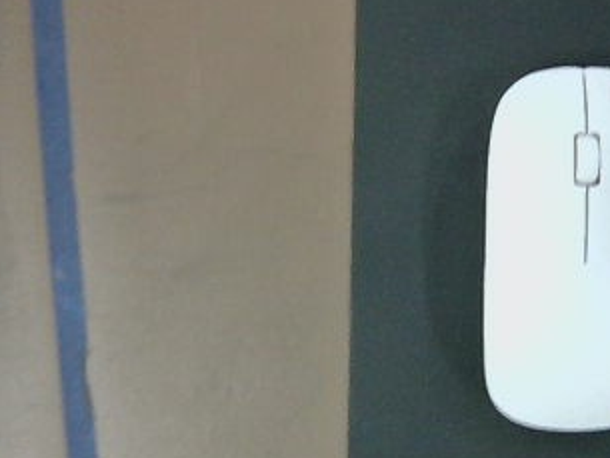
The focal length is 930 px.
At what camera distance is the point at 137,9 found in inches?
11.41

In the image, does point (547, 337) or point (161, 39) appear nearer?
point (547, 337)

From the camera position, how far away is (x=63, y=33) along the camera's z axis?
11.57 inches

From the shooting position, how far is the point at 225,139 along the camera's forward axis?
29.2cm

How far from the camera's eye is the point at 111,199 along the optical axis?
300 mm

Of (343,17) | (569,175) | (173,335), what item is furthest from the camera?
(173,335)

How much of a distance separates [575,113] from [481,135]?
32 millimetres

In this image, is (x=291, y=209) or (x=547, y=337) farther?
(x=291, y=209)

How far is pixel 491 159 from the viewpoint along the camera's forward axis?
26.4cm

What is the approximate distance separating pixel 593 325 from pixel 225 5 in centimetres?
14.5

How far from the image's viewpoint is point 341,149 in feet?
0.946

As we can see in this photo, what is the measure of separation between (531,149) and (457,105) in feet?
0.104

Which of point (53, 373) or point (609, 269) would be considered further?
point (53, 373)

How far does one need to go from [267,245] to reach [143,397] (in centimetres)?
6.5

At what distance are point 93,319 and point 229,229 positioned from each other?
2.09 inches

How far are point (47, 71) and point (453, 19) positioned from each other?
12.5 cm

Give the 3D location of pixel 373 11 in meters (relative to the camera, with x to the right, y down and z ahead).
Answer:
(0.021, -0.066, 0.280)

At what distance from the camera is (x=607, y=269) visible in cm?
26.0

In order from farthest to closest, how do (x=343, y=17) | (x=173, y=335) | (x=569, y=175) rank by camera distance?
(x=173, y=335) → (x=343, y=17) → (x=569, y=175)

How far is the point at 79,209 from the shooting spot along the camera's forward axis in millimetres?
302

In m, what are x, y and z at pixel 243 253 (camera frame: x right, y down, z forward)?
(-0.019, 0.008, 0.297)

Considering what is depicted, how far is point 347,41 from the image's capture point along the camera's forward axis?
283 mm

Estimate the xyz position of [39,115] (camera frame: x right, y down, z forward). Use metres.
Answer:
(-0.081, -0.035, 0.299)
